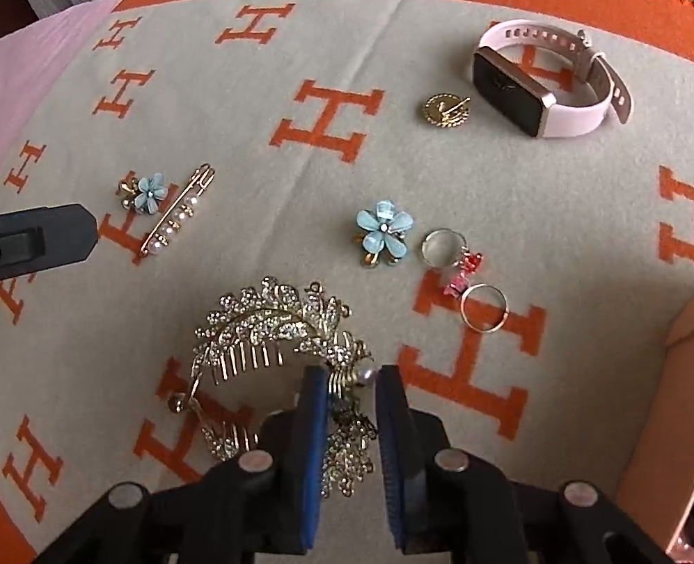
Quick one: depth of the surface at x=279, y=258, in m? Somewhere near 0.166 metres.
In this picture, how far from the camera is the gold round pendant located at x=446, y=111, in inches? Looks like 6.6 inches.
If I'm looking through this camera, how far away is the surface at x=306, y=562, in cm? It's about 12.2 centimetres away.
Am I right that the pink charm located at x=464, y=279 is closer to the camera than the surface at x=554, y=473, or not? no
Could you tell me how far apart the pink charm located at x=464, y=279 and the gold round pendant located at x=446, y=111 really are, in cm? I get 7.5 centimetres.
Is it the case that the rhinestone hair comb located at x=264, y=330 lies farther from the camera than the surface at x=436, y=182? no
